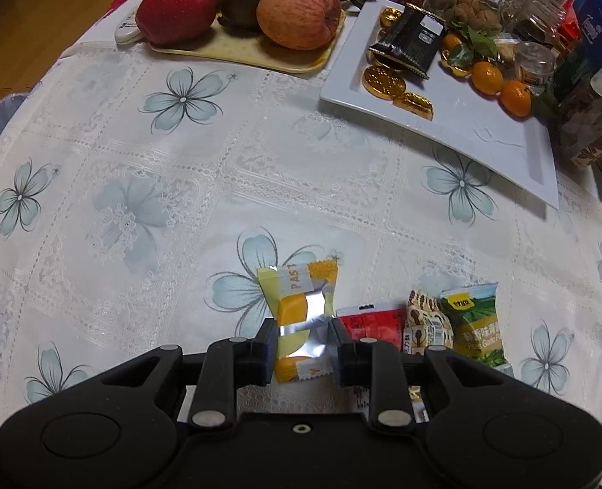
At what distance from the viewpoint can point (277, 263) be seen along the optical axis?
0.207 m

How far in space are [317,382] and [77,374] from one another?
171 millimetres

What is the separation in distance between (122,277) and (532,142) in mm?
401

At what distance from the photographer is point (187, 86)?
0.246 metres

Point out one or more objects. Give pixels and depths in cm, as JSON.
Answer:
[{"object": "red packet", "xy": [369, 321], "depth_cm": 19.4}, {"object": "white tray", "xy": [448, 116], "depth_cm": 26.0}, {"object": "black packet", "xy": [409, 40], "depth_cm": 26.0}, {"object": "brown patterned packet", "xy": [426, 326], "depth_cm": 17.3}, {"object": "yellow pastry packet", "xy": [298, 310], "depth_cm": 18.4}, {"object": "green garlic-pea packet", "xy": [475, 326], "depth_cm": 18.0}]

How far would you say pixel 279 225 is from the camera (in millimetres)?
215

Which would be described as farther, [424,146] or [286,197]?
[424,146]

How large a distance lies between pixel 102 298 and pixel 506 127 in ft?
1.325

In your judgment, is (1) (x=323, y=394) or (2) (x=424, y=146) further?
(2) (x=424, y=146)

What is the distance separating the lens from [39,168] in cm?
21.1

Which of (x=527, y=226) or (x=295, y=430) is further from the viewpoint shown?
(x=527, y=226)

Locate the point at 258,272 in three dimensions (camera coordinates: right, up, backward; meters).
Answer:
(-0.028, -0.018, -0.204)

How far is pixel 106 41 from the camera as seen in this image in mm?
263

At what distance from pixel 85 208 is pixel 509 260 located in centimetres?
35.0

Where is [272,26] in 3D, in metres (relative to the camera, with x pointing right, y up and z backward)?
(-0.025, 0.191, -0.229)

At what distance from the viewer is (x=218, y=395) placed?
69 millimetres

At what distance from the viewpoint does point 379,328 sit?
0.191m

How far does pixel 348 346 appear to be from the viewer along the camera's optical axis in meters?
0.109
